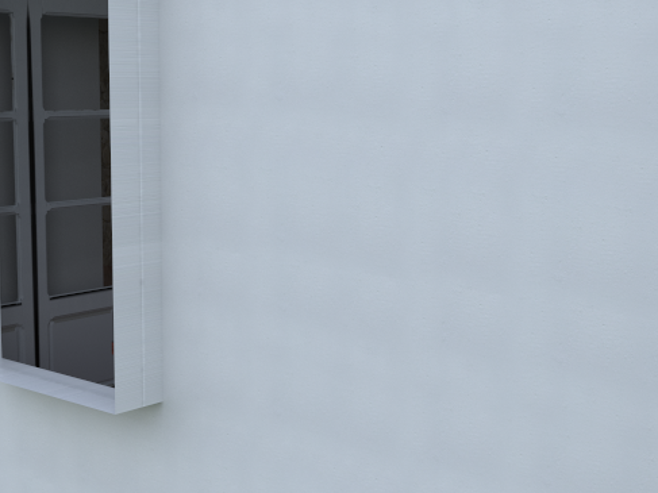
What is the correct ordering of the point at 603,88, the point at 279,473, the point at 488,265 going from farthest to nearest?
the point at 279,473, the point at 488,265, the point at 603,88

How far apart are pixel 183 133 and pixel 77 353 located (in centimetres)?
231

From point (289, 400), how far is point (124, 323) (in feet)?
2.14

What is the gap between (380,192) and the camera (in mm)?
3550

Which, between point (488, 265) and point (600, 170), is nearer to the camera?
point (600, 170)

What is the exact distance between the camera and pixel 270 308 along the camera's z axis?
12.8 feet

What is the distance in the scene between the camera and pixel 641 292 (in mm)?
3010

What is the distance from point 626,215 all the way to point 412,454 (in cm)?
104

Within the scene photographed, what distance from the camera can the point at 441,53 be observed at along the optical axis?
335cm

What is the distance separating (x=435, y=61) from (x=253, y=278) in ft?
3.32

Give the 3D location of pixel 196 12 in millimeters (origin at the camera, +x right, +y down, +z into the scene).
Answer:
(-428, -764, 3983)

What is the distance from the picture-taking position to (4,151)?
605 cm

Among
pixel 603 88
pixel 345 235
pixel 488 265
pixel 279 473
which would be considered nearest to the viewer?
pixel 603 88

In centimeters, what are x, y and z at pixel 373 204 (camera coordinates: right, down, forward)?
(13, -12, 357)

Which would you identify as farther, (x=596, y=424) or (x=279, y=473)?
(x=279, y=473)

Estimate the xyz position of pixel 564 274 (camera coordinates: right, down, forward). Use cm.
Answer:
(63, 8, 316)

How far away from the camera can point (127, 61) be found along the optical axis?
4.03 metres

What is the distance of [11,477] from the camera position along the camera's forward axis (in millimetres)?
4976

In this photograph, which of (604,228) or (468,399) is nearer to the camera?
(604,228)

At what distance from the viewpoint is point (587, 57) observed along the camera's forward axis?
9.98 feet

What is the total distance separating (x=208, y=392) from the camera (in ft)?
13.6

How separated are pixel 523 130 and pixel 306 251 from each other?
89 centimetres

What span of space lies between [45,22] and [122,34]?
2.29m
